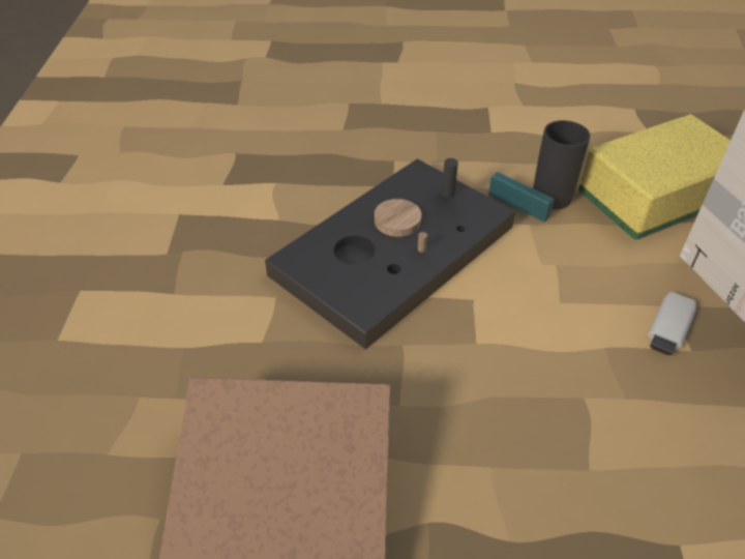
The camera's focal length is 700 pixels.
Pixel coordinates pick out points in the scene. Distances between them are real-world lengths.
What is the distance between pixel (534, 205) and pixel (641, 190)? ~7.5 cm
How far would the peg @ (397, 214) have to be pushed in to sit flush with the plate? ~0.6 cm
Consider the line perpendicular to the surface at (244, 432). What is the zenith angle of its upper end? ~17°
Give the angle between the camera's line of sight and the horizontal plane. ~46°
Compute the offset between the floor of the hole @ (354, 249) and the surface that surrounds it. ~0.8 cm
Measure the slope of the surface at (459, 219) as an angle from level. ~0°
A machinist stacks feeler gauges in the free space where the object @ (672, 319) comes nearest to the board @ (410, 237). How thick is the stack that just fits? ~11.7 cm
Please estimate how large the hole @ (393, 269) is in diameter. ~1.0 cm
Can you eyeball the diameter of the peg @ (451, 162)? ~1.0 cm
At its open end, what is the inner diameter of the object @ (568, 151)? ~3.0 cm
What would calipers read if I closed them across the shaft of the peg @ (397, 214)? ~3.3 cm
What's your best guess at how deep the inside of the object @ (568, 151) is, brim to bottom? ~5.2 cm
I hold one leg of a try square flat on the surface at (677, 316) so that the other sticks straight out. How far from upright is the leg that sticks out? ~0°
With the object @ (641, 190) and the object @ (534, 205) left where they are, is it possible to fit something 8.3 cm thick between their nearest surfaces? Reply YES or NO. NO
